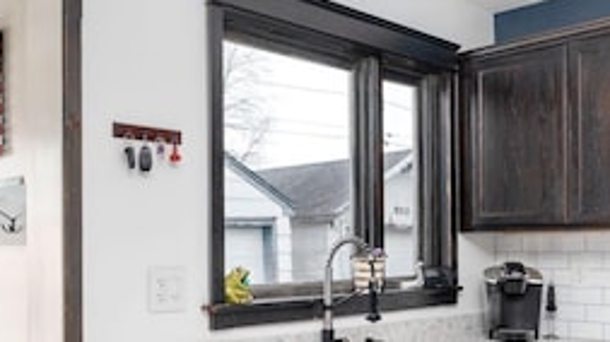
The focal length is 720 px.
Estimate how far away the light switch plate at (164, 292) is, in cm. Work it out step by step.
Opposite edges: (165, 266), (165, 313)
Real size ≈ 15.6 cm
Size in the image = 313 − 266 = 47 px
Distance = focal length × real size / size in the image = 720 × 15.6 / 47 = 239.0 cm
